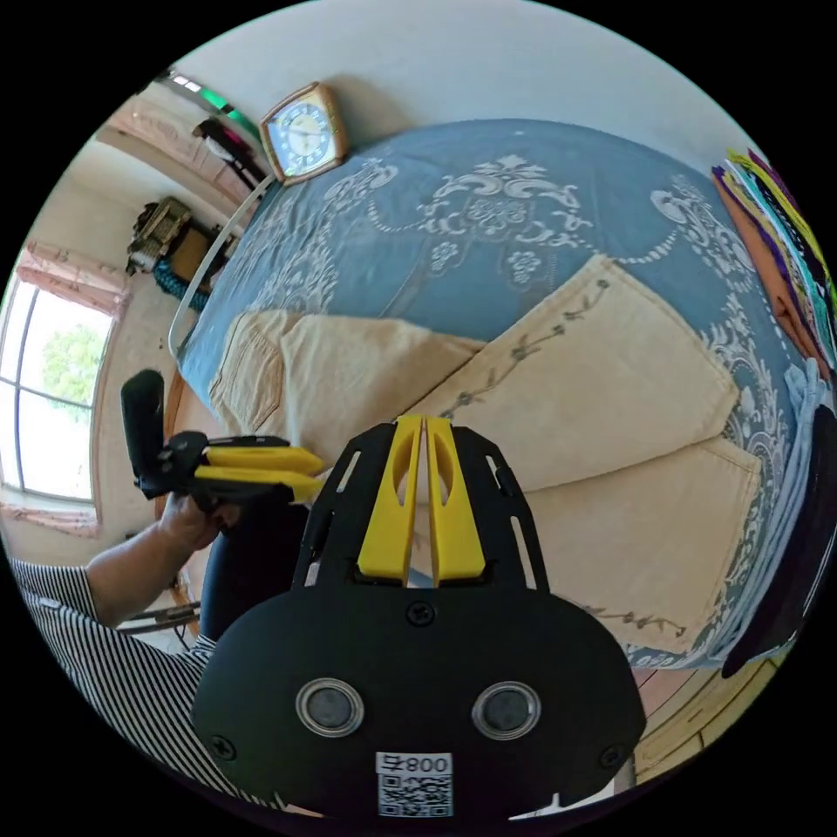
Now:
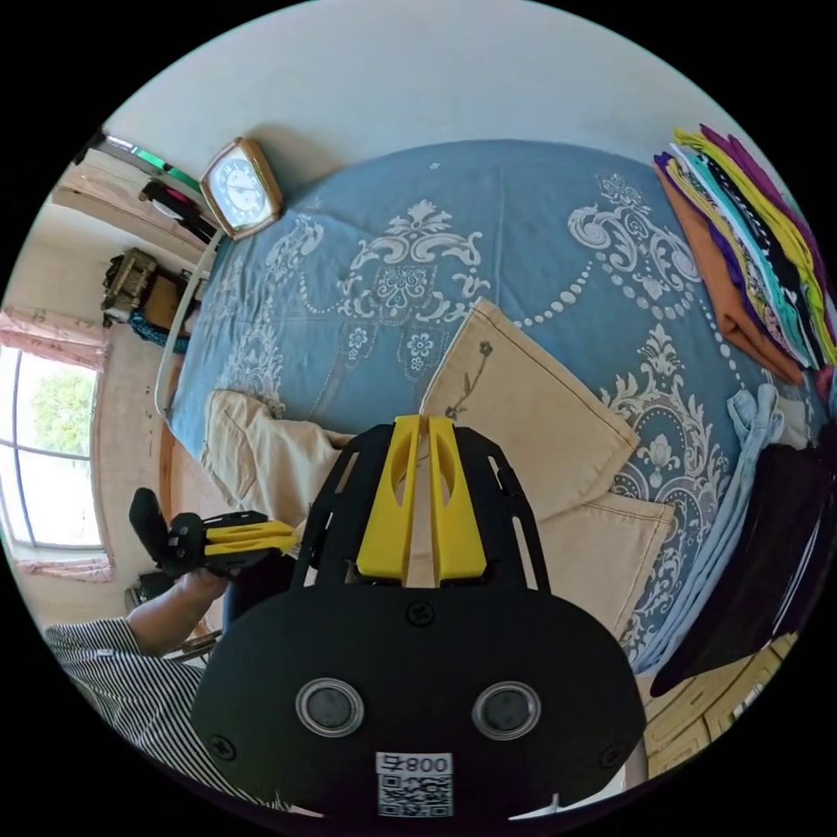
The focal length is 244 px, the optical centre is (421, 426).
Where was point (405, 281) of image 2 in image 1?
[501, 209]
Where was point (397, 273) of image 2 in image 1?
[491, 202]
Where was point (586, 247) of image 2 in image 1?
[668, 218]
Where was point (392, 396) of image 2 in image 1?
[489, 305]
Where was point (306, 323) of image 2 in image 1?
[374, 240]
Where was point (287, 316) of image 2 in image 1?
[349, 237]
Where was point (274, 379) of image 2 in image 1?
[324, 295]
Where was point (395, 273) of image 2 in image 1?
[489, 202]
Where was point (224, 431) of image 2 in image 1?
[249, 348]
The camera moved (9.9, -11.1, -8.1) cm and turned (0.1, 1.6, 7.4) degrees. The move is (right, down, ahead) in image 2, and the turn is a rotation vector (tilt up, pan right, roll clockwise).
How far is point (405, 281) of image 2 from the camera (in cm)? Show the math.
Same point in image 1: (501, 209)
Lens distortion: too large to triangulate
Depth ≈ 36.7 cm
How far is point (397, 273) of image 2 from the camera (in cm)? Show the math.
Same point in image 1: (491, 202)
Lens distortion: too large to triangulate
Depth ≈ 37.6 cm
